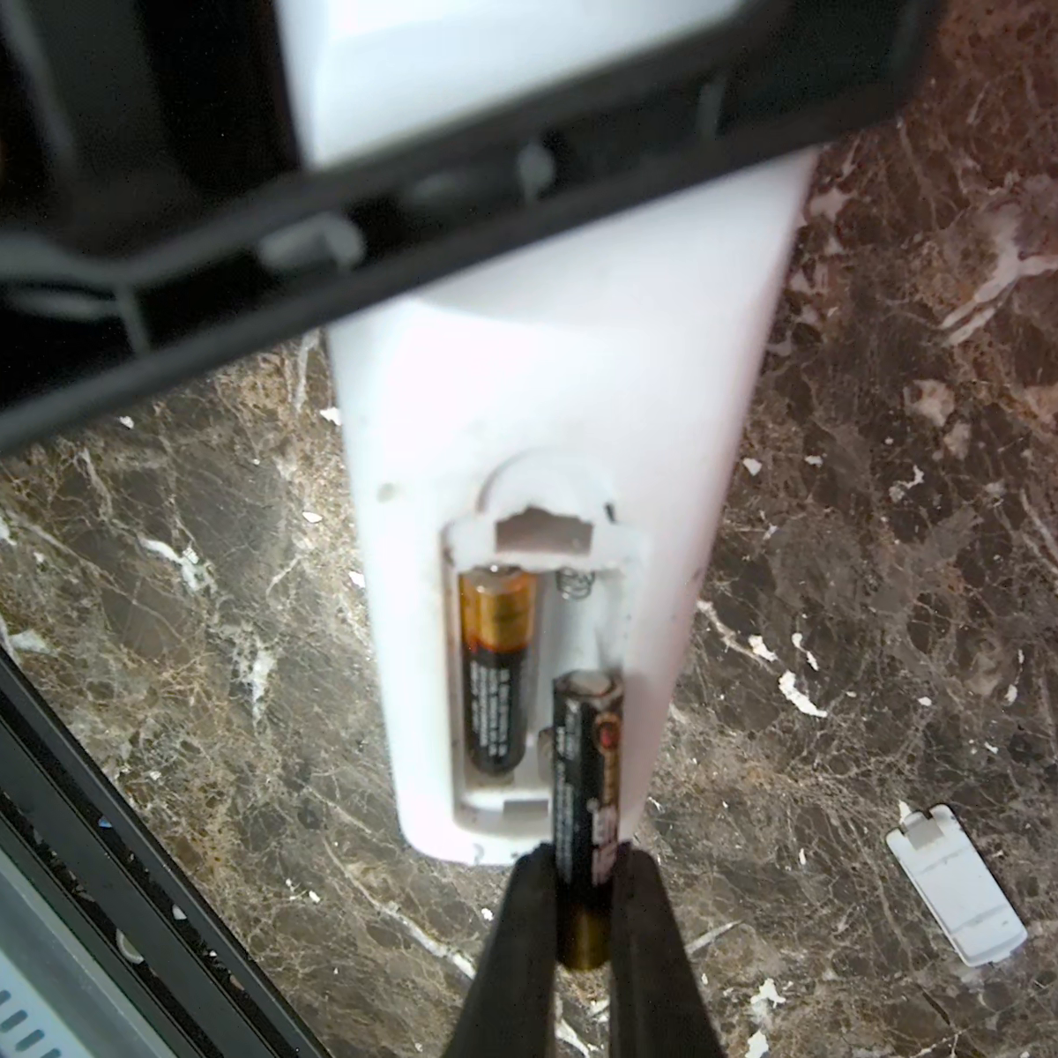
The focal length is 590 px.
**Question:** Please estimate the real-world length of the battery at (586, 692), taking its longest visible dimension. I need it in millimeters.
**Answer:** 44 mm

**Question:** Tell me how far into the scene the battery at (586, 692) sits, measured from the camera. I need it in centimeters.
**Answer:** 8 cm

